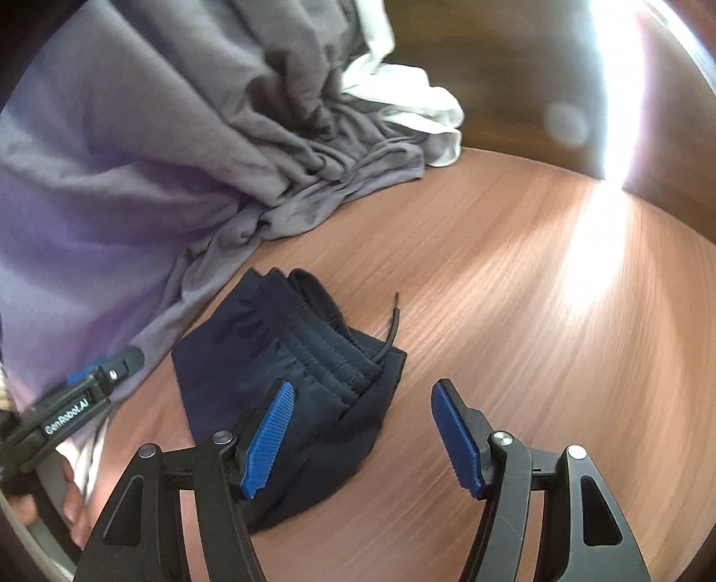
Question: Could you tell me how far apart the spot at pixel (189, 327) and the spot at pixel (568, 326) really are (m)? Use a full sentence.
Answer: The Euclidean distance from the spot at pixel (189, 327) to the spot at pixel (568, 326) measures 0.408 metres.

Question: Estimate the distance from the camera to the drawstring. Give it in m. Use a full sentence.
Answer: The drawstring is at a depth of 0.208 metres.

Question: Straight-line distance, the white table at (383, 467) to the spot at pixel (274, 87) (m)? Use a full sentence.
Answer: I don't see a white table.

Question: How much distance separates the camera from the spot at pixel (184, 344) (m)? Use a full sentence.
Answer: The spot at pixel (184, 344) is at a depth of 0.268 metres.

